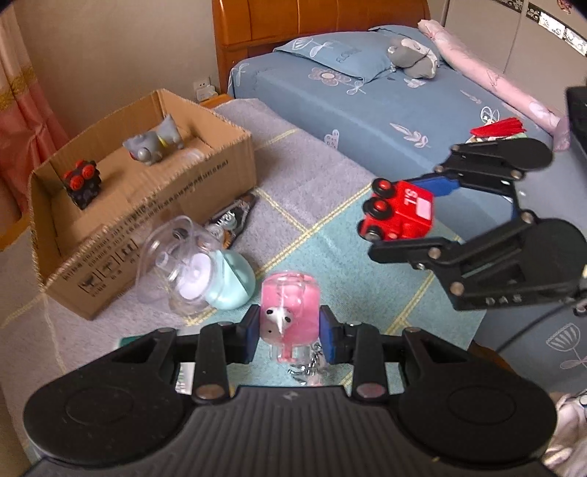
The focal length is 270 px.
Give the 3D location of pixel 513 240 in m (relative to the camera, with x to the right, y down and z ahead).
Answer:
(0.124, -0.004, 0.115)

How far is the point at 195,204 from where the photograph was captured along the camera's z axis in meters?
0.255

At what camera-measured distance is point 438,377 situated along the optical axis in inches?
2.39

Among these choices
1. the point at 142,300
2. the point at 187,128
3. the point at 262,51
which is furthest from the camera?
the point at 262,51

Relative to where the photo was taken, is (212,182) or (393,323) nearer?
(393,323)

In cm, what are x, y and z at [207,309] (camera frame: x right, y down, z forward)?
(-7.6, 5.7, 23.7)

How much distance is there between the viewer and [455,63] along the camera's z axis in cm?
99.1

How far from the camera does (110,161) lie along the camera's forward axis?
1.112 ft

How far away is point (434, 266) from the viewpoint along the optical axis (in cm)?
14.1

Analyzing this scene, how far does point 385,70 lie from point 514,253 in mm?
1005

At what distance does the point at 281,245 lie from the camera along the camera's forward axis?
0.277 metres

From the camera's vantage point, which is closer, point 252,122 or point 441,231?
point 441,231

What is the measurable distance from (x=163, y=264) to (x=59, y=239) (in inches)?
7.81

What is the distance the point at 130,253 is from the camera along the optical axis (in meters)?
0.221

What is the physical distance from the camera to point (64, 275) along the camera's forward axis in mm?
168

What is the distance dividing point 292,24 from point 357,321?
1.197 m

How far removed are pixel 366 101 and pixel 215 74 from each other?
0.752 metres

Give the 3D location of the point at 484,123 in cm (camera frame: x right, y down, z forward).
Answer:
(66.1, -41.9, 69.1)

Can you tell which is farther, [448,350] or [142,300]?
[142,300]

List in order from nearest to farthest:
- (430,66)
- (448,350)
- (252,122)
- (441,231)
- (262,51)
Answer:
(448,350) → (441,231) → (252,122) → (430,66) → (262,51)

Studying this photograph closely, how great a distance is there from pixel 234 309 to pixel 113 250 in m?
0.122

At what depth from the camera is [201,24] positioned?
2.623 ft

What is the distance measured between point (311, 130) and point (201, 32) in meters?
0.700
